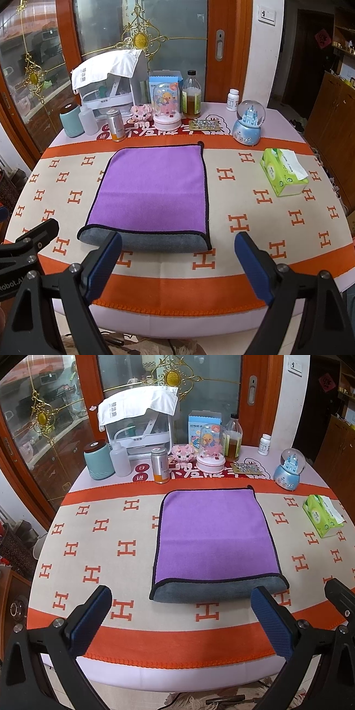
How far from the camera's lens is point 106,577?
0.352 meters

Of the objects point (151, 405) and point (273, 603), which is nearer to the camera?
point (273, 603)

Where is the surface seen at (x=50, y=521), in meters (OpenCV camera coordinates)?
(-1.091, -0.104, 1.145)

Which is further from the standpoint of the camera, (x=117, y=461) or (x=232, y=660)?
(x=117, y=461)

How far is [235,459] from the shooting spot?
60.7 centimetres

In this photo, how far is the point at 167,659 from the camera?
0.247 meters

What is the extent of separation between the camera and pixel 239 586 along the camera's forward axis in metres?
0.312

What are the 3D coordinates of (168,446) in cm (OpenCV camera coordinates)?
(-3.5, -34.1, 60.5)

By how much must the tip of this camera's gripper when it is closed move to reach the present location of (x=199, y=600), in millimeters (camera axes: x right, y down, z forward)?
(41, 87, 170)

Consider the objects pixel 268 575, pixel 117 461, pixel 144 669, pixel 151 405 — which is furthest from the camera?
pixel 117 461

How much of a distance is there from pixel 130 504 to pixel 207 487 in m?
0.245

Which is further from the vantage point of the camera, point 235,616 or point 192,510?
point 192,510

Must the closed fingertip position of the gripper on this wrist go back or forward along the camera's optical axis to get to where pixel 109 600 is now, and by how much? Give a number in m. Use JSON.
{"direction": "back", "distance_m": 0.026}

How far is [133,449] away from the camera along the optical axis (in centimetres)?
61.9

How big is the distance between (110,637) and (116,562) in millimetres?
175

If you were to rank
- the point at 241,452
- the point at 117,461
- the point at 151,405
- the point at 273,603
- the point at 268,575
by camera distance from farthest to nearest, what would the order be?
the point at 241,452 → the point at 117,461 → the point at 151,405 → the point at 268,575 → the point at 273,603

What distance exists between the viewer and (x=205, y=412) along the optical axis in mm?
503

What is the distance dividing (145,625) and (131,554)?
0.167m

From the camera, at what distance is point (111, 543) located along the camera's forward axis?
407 millimetres

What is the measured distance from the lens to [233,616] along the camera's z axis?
11.46 inches

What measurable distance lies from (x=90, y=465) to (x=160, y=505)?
1.055 ft

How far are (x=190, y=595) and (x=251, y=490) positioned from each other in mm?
377

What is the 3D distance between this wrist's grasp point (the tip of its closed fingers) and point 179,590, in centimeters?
19.6

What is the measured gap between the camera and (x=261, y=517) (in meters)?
0.427

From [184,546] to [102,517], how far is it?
261 mm

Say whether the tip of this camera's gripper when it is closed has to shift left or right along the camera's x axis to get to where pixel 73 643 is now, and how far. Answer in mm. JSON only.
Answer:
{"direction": "left", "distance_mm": 52}

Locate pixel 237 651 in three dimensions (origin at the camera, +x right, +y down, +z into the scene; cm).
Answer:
(11.4, 22.5, 24.7)
